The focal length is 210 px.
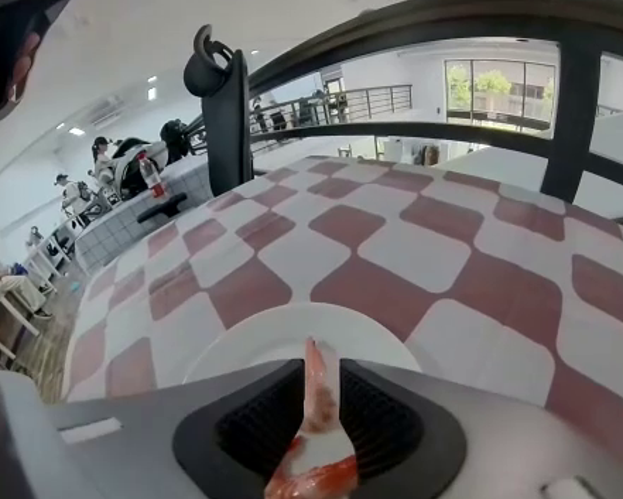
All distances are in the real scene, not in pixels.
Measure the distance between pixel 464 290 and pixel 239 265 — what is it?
0.21 metres

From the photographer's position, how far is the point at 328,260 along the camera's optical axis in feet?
0.65

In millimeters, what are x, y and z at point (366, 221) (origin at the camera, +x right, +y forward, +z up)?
(61, 233, 32)

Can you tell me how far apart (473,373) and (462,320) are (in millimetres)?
37

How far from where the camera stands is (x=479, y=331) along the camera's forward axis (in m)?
0.11

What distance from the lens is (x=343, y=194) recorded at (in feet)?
0.99

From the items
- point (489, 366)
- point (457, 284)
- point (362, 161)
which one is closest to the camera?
point (489, 366)

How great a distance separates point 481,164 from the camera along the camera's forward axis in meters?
1.32

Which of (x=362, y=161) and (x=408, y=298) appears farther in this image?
(x=362, y=161)

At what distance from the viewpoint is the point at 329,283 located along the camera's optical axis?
0.18 metres

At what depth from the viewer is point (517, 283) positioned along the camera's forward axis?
121 millimetres

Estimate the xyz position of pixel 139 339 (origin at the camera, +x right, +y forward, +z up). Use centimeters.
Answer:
(-17.5, 17.4, -9.0)

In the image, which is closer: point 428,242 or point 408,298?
point 408,298

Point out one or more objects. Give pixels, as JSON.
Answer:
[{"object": "curled orange shrimp", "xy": [310, 458]}]

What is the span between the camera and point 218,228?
0.32 m

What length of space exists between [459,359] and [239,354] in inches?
5.56

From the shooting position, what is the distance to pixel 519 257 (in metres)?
0.14

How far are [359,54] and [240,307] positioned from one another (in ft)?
1.62
